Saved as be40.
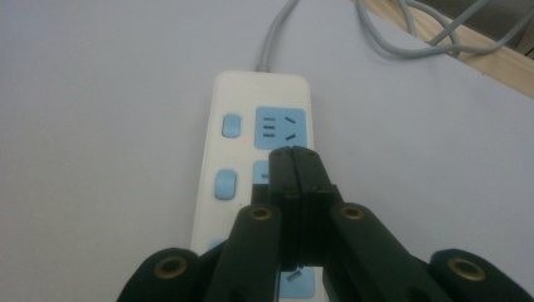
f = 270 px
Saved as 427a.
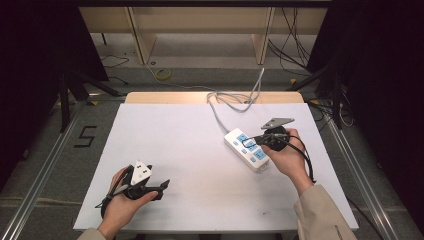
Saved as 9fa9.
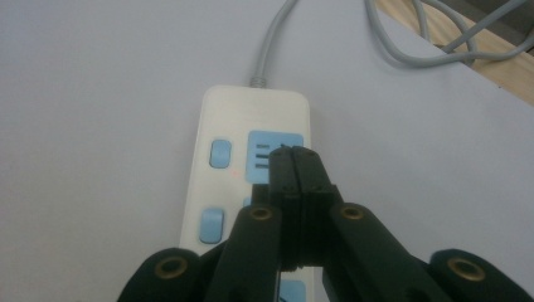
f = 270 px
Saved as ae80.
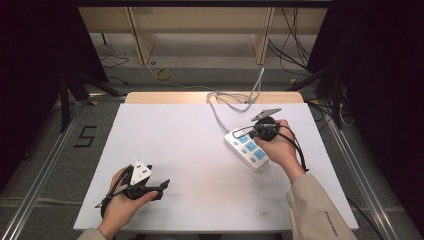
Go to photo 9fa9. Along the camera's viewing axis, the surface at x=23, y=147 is 7.2 in out.
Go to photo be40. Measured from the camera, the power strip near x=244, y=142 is 7.0 in away.
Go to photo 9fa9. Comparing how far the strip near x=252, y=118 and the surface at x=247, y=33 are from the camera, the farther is the surface at x=247, y=33.
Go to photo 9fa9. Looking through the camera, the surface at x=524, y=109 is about 9.3 in away.
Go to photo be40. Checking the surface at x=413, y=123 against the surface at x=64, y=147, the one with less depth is the surface at x=64, y=147.
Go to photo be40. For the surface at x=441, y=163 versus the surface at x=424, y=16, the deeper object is the surface at x=424, y=16.
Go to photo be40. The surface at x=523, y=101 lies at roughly 10.1 in from the camera.
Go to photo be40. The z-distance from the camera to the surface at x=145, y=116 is 8.5 in.
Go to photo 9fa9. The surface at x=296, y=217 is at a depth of 3.2 in.
